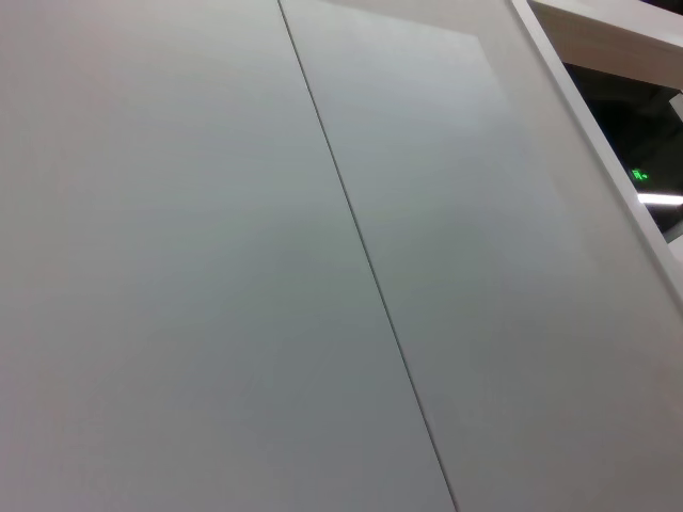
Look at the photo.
1. what depth is point x=517, y=171 at
Spell it out.
One hundred eight centimetres.
2. what depth is point x=646, y=95 at
Spell it out.
Four hundred eighty-four centimetres.
3. what depth is the grey panelled wall at x=267, y=268 at
Spell it out.
Seventy centimetres.
